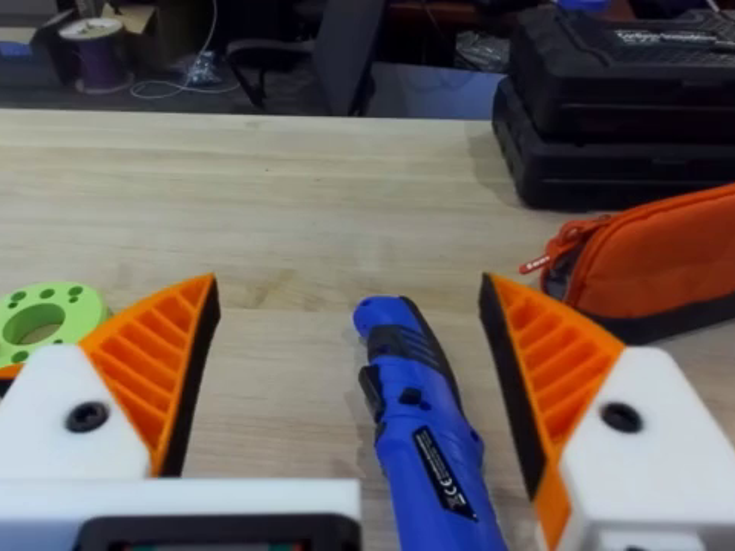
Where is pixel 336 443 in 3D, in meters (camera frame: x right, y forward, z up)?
(-0.018, 0.322, -0.096)

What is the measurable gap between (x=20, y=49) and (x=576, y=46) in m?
3.053

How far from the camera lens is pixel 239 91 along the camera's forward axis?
2.798 m

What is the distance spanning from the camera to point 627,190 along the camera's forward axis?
19.09 inches

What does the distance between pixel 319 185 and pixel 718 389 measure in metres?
0.349

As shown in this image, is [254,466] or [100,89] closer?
[254,466]

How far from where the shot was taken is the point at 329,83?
1.330m

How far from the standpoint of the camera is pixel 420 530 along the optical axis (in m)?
0.247

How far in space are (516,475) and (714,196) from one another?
206mm

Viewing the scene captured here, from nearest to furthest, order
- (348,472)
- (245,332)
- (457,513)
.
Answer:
1. (457,513)
2. (348,472)
3. (245,332)

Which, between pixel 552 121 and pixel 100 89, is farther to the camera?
pixel 100 89

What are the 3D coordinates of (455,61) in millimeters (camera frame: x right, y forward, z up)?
(245, 1569, 599)

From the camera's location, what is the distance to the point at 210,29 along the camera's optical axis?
2.957 m

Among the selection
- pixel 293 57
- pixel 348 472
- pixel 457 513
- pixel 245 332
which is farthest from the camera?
pixel 293 57

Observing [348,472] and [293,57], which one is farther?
[293,57]

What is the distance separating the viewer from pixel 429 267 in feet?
1.446

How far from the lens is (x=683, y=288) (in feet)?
1.191

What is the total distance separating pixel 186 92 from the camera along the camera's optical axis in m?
2.781

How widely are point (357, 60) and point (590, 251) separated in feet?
3.026

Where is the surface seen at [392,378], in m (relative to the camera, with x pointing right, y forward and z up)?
(0.014, 0.314, -0.058)

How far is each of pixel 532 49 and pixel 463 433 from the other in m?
0.352

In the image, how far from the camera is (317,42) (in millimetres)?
1500

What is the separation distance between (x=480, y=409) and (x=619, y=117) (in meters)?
0.269
